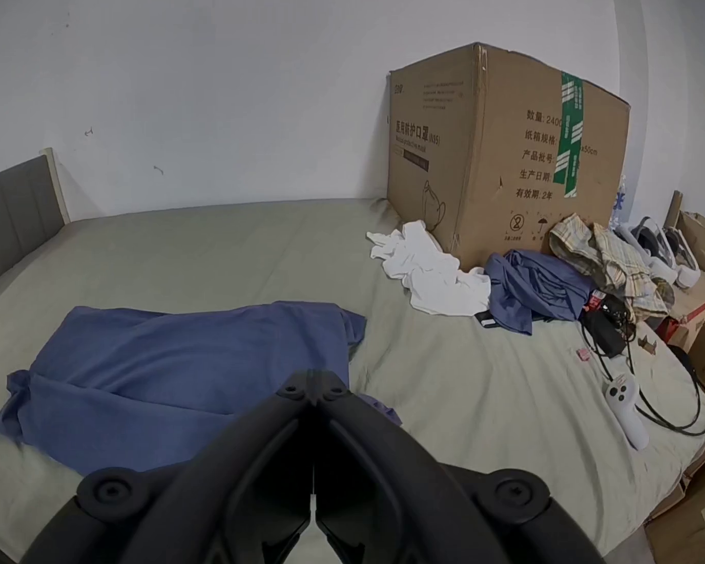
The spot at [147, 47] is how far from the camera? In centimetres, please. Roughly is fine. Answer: 65
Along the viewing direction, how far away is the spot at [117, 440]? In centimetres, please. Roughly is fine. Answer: 26
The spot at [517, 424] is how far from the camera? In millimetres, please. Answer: 336
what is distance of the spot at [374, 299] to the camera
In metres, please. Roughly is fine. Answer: 0.56
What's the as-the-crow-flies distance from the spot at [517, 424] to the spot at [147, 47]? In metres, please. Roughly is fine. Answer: 1.47
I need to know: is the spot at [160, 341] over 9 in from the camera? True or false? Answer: True
